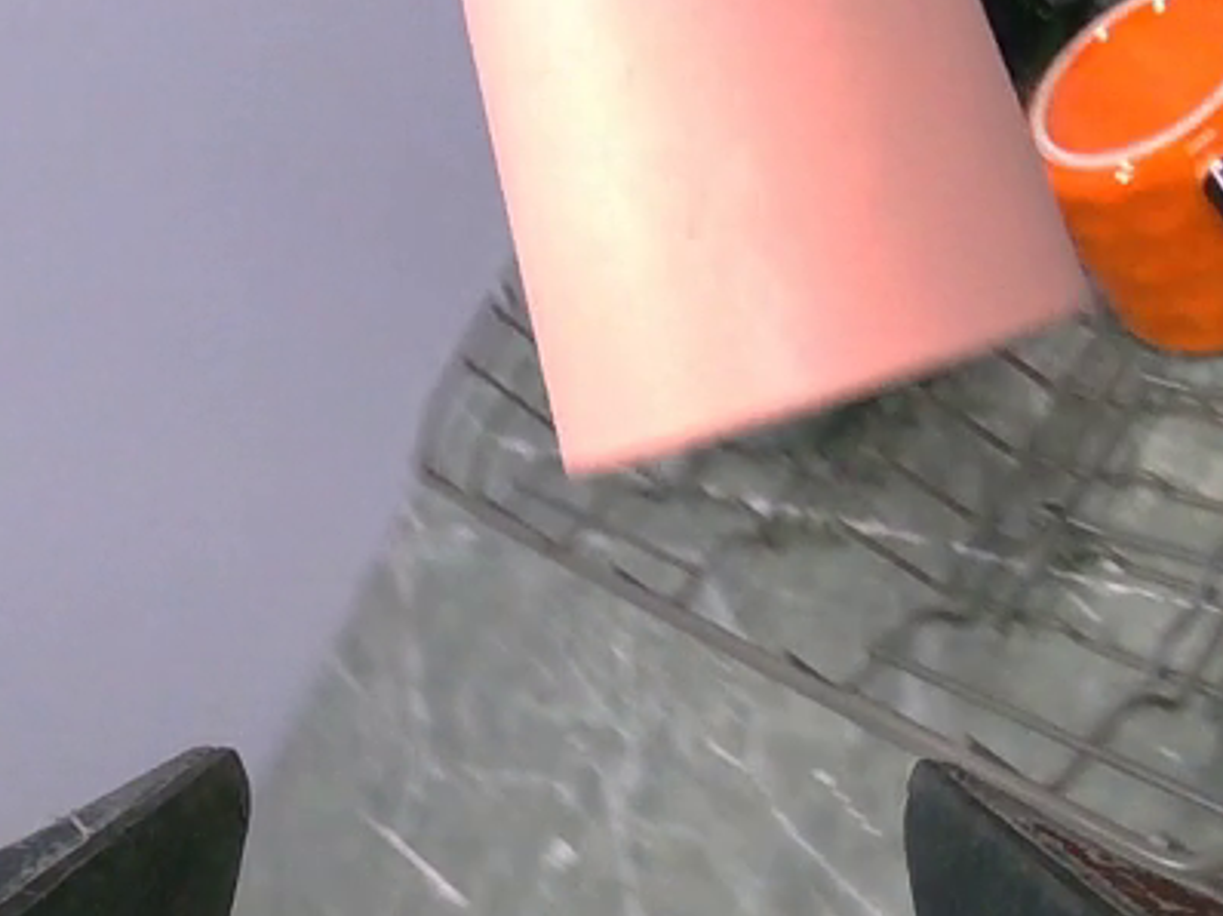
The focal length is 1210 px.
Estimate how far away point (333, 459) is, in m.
0.715
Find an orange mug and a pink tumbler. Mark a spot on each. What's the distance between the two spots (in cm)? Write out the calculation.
Orange mug: pixel (1196, 139), depth ≈ 33.9 cm
Pink tumbler: pixel (782, 204), depth ≈ 16.0 cm
Offset across the image ≈ 17.0 cm
Depth offset = 33.9 - 16.0 = 17.9 cm
Distance = sqrt(offset across the image^2 + depth offset^2) = sqrt(17.0^2 + 17.9^2) = 24.7 cm
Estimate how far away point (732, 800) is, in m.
0.483
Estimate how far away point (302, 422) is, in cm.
69.8
